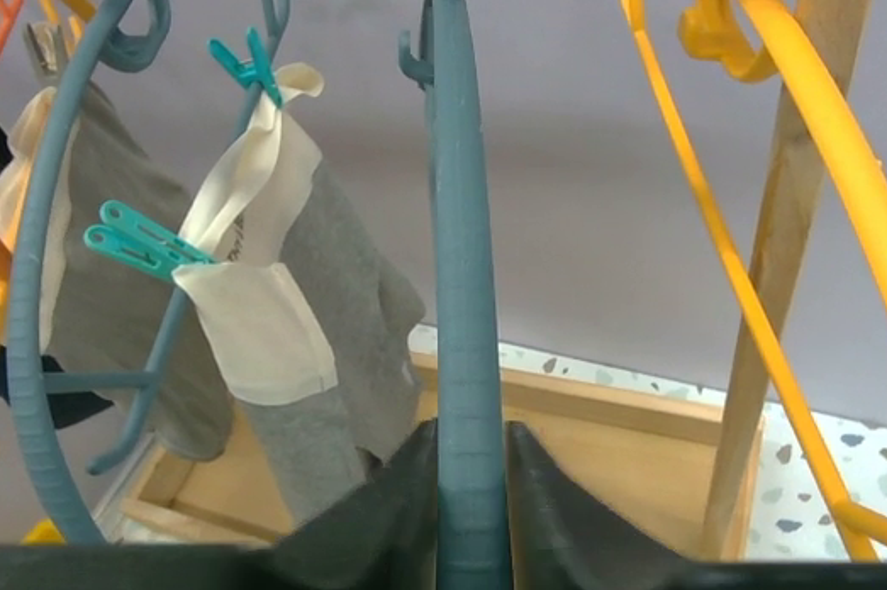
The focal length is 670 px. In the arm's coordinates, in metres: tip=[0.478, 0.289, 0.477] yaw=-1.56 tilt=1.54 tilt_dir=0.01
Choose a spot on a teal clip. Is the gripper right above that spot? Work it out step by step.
Teal clip: pixel (128, 236)
Going straight down, the gripper lands at: (471, 436)
Gap right in the picture ≈ -0.156 m
Gap up in the picture ≈ 0.134 m
Picture right, in the arm's axes = (cos(yaw), sin(yaw)) = (cos(-1.56), sin(-1.56)) = (0.011, -1.000)
Picture up, in the arm's axes = (-sin(yaw), cos(yaw)) = (1.000, 0.011)
Move = gap right × picture right + gap up × picture up = -0.156 × (0.011, -1.000) + 0.134 × (1.000, 0.011) = (0.132, 0.157) m
Target = tip + move = (0.478, 0.289) + (0.132, 0.157) = (0.610, 0.446) m
Distance to move = √(0.132² + 0.157²) = 0.205 m
Lined up (within 0.02 m)? 0.205 ≥ 0.02, so no
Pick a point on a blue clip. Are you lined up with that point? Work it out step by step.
Blue clip: pixel (255, 70)
Going straight down, the gripper lands at: (471, 436)
Gap right in the picture ≈ -0.131 m
Gap up in the picture ≈ 0.271 m
Picture right, in the arm's axes = (cos(yaw), sin(yaw)) = (cos(-1.56), sin(-1.56)) = (0.011, -1.000)
Picture up, in the arm's axes = (-sin(yaw), cos(yaw)) = (1.000, 0.011)
Move = gap right × picture right + gap up × picture up = -0.131 × (0.011, -1.000) + 0.271 × (1.000, 0.011) = (0.270, 0.134) m
Target = tip + move = (0.478, 0.289) + (0.270, 0.134) = (0.748, 0.423) m
Distance to move = √(0.270² + 0.134²) = 0.301 m
Lined up (within 0.02 m)? 0.301 ≥ 0.02, so no
